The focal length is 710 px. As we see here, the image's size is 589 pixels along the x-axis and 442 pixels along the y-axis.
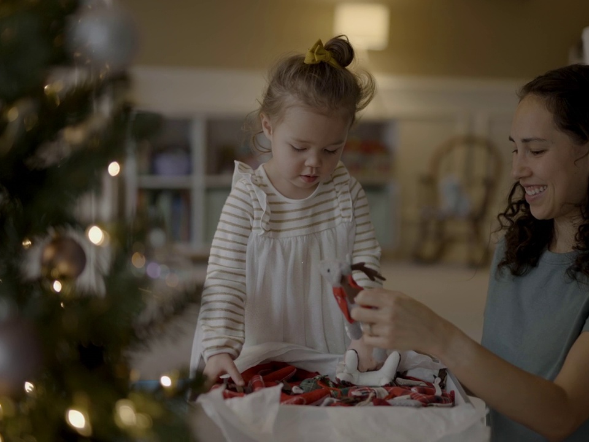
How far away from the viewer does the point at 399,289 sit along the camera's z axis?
438cm

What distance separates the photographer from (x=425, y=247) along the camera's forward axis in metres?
5.46

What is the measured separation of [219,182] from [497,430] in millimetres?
4013

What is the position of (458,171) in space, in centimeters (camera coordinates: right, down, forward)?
(126, -38, 541)

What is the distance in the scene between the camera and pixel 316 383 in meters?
1.05

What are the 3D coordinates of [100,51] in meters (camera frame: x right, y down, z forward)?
(-0.15, -0.13, 0.57)

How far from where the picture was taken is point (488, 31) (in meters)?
5.51

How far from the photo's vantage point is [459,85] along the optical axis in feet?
17.5

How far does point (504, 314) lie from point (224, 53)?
4.31m

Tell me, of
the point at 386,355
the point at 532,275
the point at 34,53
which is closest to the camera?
the point at 34,53

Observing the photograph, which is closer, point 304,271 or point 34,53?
point 34,53

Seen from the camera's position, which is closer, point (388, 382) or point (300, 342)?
point (388, 382)

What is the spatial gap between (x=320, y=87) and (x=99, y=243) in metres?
0.69

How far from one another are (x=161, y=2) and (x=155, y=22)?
0.47 feet

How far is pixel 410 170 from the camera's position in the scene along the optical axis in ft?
17.9

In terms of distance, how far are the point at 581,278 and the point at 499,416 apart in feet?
0.92

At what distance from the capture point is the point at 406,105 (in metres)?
5.37

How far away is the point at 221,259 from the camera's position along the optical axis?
1212mm

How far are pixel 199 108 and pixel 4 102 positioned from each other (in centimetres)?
458

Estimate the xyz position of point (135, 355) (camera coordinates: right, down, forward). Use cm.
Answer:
(-13, 11, 61)

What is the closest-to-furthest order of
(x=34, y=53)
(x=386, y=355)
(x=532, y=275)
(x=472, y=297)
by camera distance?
(x=34, y=53)
(x=386, y=355)
(x=532, y=275)
(x=472, y=297)

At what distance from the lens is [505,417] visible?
1.19 metres

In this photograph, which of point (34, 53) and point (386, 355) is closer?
point (34, 53)
